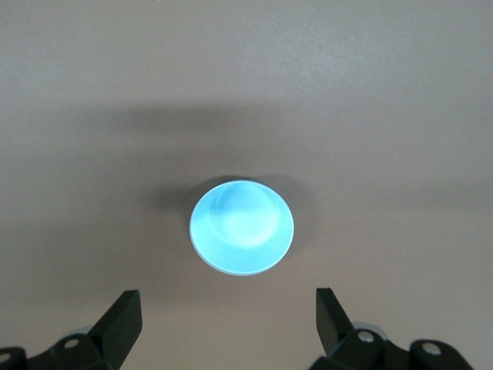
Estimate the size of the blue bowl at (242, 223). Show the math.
Real span ≈ 12.1 cm
Edges: (196, 205), (287, 250)
Apparent span = √((287 − 196)² + (250 − 205)²) = 102 px
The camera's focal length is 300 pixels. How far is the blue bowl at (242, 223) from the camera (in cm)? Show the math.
Distance from the camera = focal length × real span ÷ apparent span = 300 × 12.1 ÷ 102 = 35.6 cm
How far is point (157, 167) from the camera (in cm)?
36.7
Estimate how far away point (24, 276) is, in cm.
42.6
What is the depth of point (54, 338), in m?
0.456
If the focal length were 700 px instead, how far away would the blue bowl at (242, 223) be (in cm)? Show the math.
Distance from the camera = focal length × real span ÷ apparent span = 700 × 12.1 ÷ 102 = 83.0 cm
